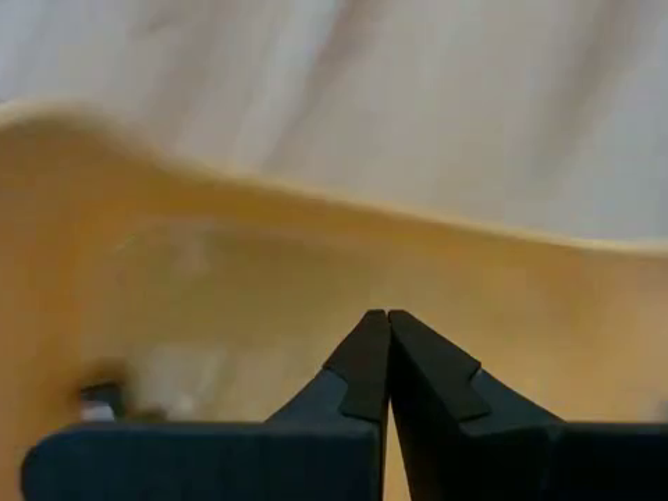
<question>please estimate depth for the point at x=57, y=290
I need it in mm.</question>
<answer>That's 153 mm.</answer>
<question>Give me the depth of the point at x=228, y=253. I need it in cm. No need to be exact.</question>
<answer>16 cm.</answer>
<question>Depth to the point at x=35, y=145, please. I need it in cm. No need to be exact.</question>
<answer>About 15 cm.</answer>
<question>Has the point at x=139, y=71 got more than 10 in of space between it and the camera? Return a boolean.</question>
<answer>false</answer>
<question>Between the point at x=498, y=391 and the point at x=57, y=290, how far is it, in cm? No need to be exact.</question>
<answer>I'd say 15 cm.</answer>
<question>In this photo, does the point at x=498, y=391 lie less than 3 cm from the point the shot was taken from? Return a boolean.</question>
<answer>false</answer>
